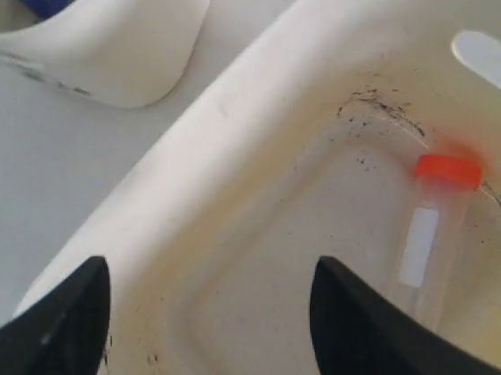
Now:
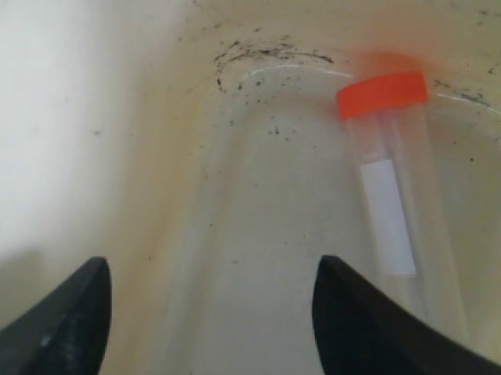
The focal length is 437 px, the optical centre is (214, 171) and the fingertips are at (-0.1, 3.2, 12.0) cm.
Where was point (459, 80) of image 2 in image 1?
[499, 189]
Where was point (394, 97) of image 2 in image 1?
[459, 174]
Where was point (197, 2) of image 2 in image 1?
[383, 55]
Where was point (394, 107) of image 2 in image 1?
[454, 181]
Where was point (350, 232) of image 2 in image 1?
[382, 247]
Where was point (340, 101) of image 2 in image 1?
[421, 161]
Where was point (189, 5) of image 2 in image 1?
[378, 55]
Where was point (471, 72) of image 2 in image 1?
out of view
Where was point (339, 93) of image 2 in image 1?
[423, 156]
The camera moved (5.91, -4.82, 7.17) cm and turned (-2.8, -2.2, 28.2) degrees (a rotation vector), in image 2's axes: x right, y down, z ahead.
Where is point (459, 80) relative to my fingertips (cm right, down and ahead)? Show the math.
Same point in image 1: (499, 189)
Lens distortion: small
Without the rotation = (499, 189) rotated by (2.8, 2.2, -28.2) degrees = (493, 23)
Parallax in y = 23 − 80 = -57 px
Pixels from centre = 23 − 171 = -148 px
Depth = (focal length × move down − pixels from centre × move ahead) ÷ parallax = (437 × (-4.82) − (-148) × 7.17) ÷ (-57) = (-2106.34 − (-1061.16)) ÷ (-57) = -1045.18 ÷ (-57) = 18.3 cm
Right of the camera = (x − centre x) × depth ÷ focal length = (459 − 214) × 18.3 ÷ 437 = 10.3 cm
Down from the camera = (y − centre y) × depth ÷ focal length = (80 − 171) × 18.3 ÷ 437 = -3.8 cm
Offset = (right, down, depth) − fingertips = (10.3, -3.8, 18.3) − (-0.1, 3.2, 12.0) = (10.4, -7.0, 6.3) cm
Between the fingers? no
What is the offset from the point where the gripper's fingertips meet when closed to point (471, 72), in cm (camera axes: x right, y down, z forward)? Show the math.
Same point in image 1: out of view, so can't triangulate
Estimated depth ≈ 17.4 cm
Right of the camera = (x − centre x) × depth ÷ focal length = (471 − 214) × 17.4 ÷ 437 = 10.2 cm
Down from the camera = (y − centre y) × depth ÷ focal length = (72 − 171) × 17.4 ÷ 437 = -3.9 cm
Offset = (right, down, depth) − fingertips = (10.2, -3.9, 17.4) − (-0.1, 3.2, 12.0) = (10.3, -7.1, 5.4) cm
Between the fingers? no
